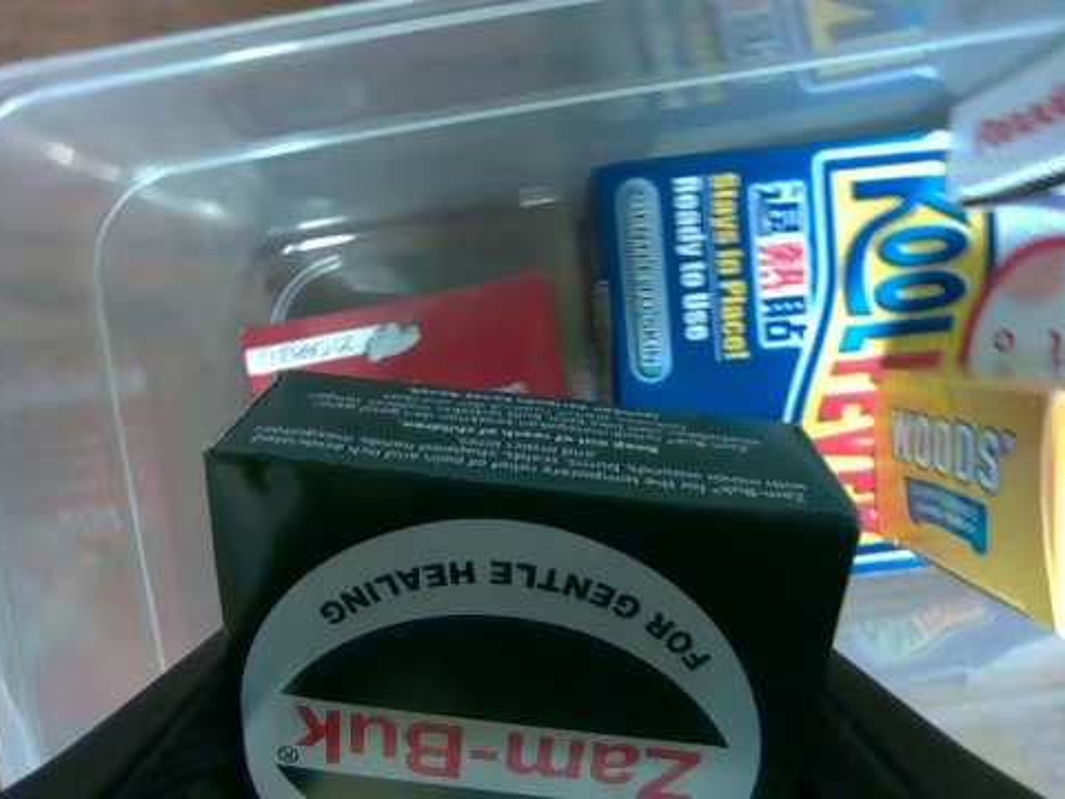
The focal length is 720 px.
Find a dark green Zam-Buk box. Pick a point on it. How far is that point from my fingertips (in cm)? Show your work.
Where the fingertips would meet: pixel (483, 657), depth ≈ 9.5 cm
Dark green Zam-Buk box: pixel (535, 575), depth ≈ 6.7 cm
Forward = object depth - fingertip depth = 6.7 - 9.5 = -2.8 cm
Right of the fingertips ≈ 0.5 cm
Down from the fingertips ≈ -1.8 cm
Total distance = sqrt(forward^2 + right^2 + down^2) = sqrt((-2.8)^2 + 0.5^2 + (-1.8)^2) = 3.4 cm
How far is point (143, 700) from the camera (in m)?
0.070
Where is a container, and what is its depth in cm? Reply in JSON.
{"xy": [347, 189], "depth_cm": 18.3}
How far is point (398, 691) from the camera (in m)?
0.072
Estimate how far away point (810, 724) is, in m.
0.072
